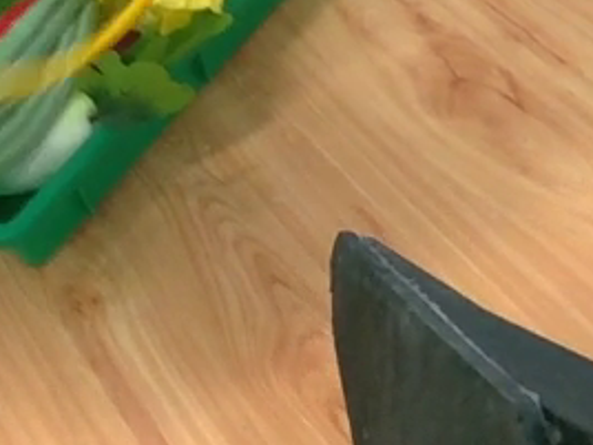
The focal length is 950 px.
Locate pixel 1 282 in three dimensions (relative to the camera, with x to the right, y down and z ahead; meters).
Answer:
(-0.189, 0.039, 0.591)

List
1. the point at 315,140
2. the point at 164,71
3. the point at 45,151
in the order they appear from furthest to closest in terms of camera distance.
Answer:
the point at 315,140
the point at 45,151
the point at 164,71

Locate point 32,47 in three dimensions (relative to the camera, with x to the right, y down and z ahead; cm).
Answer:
(-16.3, -10.8, 56.6)

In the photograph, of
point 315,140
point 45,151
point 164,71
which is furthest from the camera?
point 315,140

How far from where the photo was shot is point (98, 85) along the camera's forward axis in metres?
0.55

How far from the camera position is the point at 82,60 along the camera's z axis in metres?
0.56

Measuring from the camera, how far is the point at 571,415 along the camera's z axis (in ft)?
0.27

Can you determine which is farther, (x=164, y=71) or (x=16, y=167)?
(x=16, y=167)

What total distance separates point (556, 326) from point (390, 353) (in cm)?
43.9

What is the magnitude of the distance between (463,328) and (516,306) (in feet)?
1.49

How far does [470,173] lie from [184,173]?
0.577ft

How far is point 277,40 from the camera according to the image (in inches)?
26.50

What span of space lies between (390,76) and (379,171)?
77 millimetres

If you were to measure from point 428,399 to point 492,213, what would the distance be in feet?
1.59

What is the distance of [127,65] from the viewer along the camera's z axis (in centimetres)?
51.6

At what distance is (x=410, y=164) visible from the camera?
60.6cm

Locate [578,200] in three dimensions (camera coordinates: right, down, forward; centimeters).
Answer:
(15.6, -1.5, 58.2)

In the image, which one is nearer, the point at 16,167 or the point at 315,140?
the point at 16,167

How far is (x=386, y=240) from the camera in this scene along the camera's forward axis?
580 mm

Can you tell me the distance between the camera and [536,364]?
0.323ft

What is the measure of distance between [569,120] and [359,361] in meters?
0.51

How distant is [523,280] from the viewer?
55.8cm
